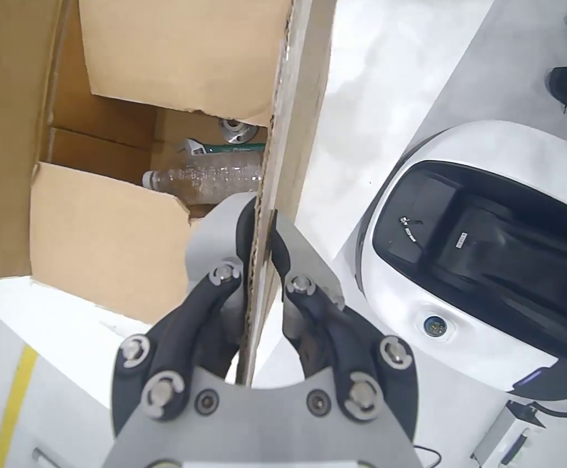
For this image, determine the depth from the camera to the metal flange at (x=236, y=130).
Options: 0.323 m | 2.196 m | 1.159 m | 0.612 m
0.323 m
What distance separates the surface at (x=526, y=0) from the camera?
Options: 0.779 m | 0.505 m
0.779 m
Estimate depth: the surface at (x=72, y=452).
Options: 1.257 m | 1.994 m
1.257 m
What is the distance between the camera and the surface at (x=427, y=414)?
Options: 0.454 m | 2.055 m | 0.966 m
0.966 m
